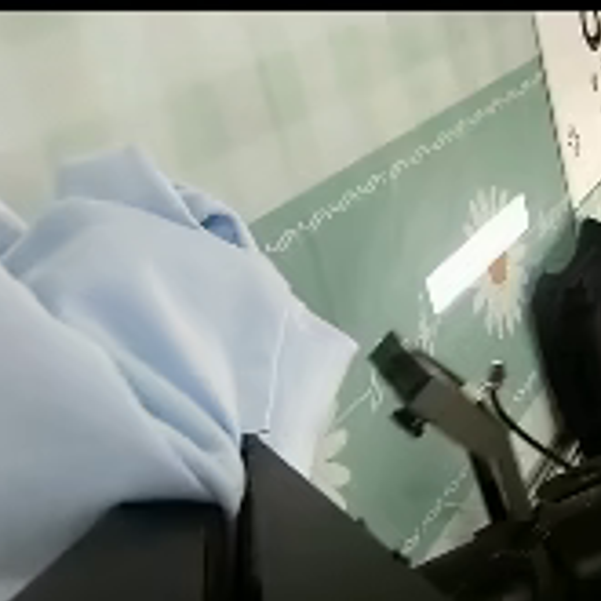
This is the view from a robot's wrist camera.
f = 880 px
Query: Of the spot at column 333, row 293 and the spot at column 544, row 413, is the latter farther from the camera? (yes/no)
Result: Yes
Query: Need depth of the spot at column 387, row 438 from the camera. Give it in cm. Reply in plain English.
Result: Approximately 56 cm.
Query: farther from camera: the spot at column 519, row 406 or the spot at column 271, row 176? Reply in plain English.
Result: The spot at column 519, row 406.
